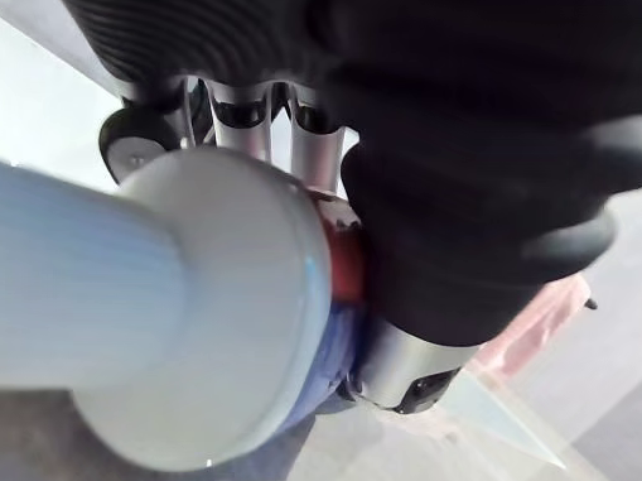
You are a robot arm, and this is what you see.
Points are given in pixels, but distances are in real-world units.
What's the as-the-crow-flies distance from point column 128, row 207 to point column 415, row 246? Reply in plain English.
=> Straight line: 0.046m.
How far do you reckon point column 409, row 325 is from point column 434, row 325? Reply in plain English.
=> About 0.004m apart.
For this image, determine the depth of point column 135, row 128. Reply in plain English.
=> 0.104m.
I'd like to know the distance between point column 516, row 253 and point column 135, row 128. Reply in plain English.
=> It comes to 0.097m.
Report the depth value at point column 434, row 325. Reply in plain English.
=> 0.065m, roughly.
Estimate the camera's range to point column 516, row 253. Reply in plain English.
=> The depth is 0.063m.
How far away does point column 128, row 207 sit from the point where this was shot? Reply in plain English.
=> 0.060m or so.
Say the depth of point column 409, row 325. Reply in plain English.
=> That's 0.066m.
